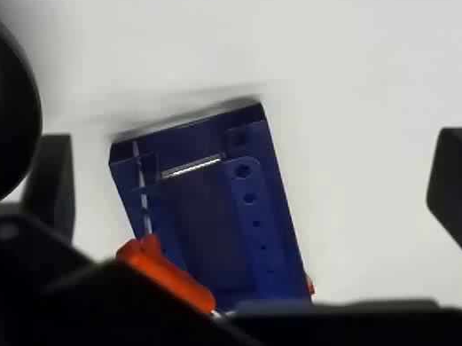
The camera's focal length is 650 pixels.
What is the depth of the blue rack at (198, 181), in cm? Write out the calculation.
Real span ≈ 12.1 cm
Opposite edges: (137, 237), (287, 200)
Span in pixels = sqrt((287 - 137)^2 + (237 - 200)^2) = 154 px
Distance = focal length * real span / span in pixels = 650 * 12.1 / 154 = 51.1 cm
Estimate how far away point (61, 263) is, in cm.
9.9
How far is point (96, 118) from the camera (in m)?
0.540
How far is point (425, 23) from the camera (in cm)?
50.0
